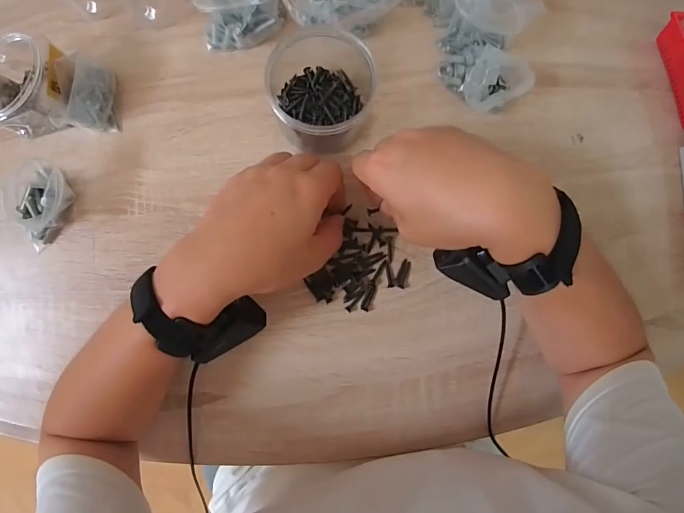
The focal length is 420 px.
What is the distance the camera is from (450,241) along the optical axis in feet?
0.875

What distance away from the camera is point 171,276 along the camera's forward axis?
268mm

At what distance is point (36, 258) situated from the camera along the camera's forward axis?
35.9 centimetres

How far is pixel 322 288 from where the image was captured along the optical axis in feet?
1.238

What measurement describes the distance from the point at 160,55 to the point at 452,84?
0.962 ft

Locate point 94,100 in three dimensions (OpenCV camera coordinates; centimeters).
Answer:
(-23.8, -14.4, 33.6)

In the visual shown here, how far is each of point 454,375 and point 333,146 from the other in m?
0.244

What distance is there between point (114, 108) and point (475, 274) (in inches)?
14.30

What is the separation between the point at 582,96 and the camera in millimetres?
387

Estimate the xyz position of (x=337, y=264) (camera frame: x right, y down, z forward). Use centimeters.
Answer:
(-0.4, 0.7, 38.0)

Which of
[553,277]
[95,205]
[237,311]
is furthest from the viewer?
[95,205]

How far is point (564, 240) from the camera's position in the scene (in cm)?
24.6

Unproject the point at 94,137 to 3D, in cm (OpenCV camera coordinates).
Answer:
(-24.8, -11.4, 36.0)

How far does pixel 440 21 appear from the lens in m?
0.366

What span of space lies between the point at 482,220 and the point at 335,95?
187mm

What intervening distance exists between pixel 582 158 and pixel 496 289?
0.196m

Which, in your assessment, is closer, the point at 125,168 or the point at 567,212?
the point at 567,212

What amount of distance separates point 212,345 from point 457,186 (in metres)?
0.220

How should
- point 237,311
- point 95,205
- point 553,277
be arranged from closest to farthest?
1. point 553,277
2. point 237,311
3. point 95,205

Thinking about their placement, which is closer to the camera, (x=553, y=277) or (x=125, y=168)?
(x=553, y=277)

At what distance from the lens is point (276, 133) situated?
0.374m

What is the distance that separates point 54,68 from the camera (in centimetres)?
29.7
